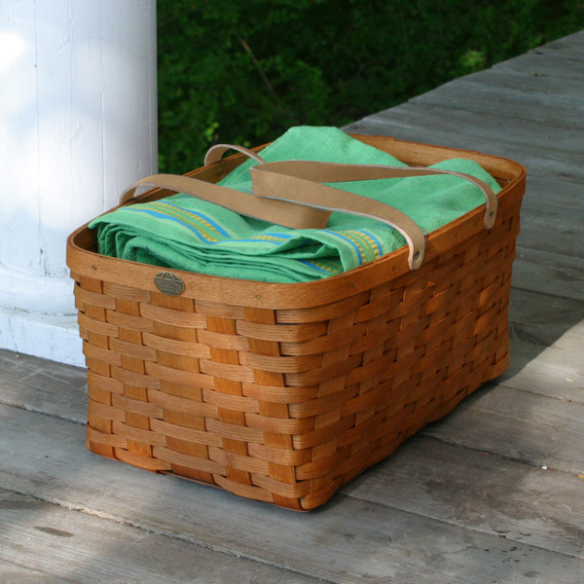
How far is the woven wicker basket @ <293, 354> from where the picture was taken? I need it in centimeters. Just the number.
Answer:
140.9
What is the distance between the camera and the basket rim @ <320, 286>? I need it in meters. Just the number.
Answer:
1.390
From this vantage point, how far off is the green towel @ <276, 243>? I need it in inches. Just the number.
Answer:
57.9
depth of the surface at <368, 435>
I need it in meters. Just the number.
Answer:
1.547
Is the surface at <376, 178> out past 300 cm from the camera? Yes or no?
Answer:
no
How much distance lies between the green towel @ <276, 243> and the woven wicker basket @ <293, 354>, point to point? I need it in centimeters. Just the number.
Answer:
12.7
